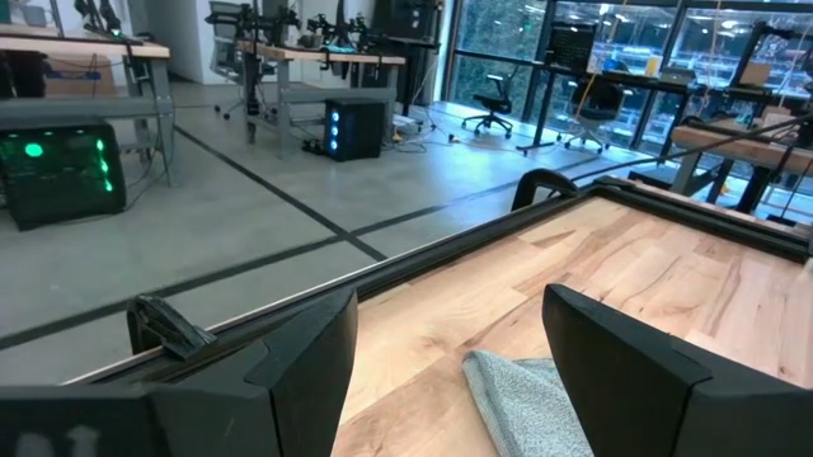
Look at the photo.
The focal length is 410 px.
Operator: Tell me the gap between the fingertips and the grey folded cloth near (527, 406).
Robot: 19.6 cm
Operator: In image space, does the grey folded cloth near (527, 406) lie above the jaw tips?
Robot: no
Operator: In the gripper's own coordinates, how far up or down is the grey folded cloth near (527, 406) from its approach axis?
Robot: 14.3 cm down
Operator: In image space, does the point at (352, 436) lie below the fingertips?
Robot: yes
